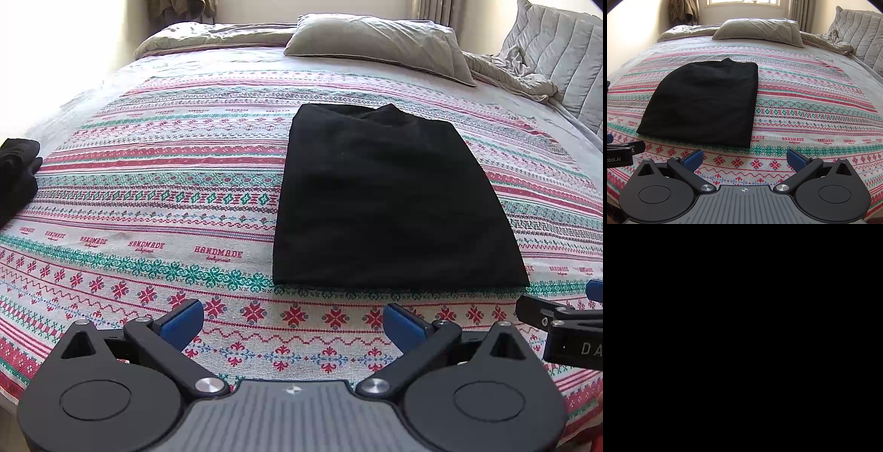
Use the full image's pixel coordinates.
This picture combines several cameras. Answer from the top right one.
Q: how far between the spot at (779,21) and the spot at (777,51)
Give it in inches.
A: 17.3 in
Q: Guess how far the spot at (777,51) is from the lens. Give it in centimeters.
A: 58.4 cm
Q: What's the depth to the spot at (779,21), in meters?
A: 0.749 m
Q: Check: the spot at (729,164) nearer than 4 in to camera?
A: no
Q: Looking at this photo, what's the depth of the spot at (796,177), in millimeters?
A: 65 mm
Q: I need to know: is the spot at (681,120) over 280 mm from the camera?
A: no
